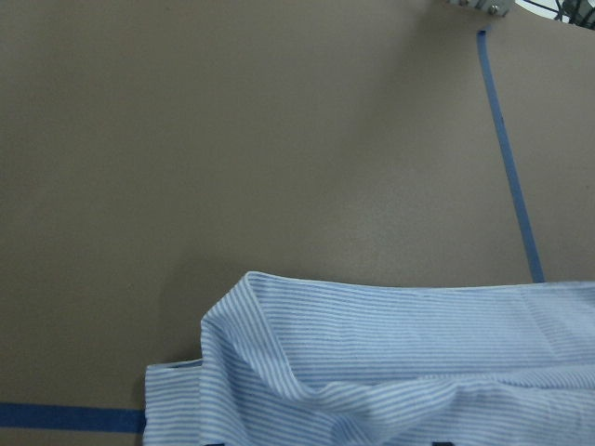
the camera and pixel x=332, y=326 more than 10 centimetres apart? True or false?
True.
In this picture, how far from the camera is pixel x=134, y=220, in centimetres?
24.7
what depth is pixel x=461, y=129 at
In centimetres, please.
34.9
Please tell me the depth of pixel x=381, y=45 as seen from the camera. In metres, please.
0.370
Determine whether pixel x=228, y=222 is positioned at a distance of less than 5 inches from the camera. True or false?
False.
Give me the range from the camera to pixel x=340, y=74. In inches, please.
13.5
